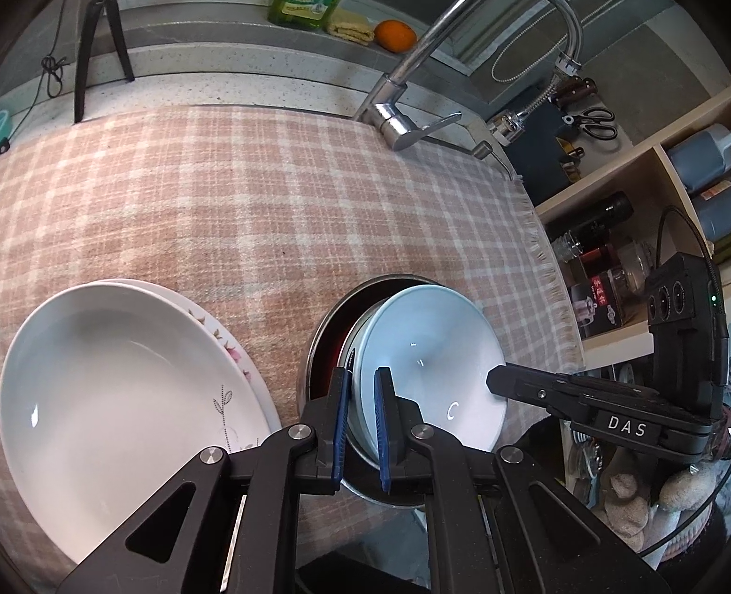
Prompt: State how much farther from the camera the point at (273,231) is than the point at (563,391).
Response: 3.7 inches.

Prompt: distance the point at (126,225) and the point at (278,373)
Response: 6.5 inches.

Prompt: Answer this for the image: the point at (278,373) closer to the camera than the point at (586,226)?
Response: Yes.

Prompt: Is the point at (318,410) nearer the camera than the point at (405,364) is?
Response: Yes.

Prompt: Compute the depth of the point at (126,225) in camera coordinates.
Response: 6.2 inches.

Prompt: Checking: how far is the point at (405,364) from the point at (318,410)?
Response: 3.2 inches.

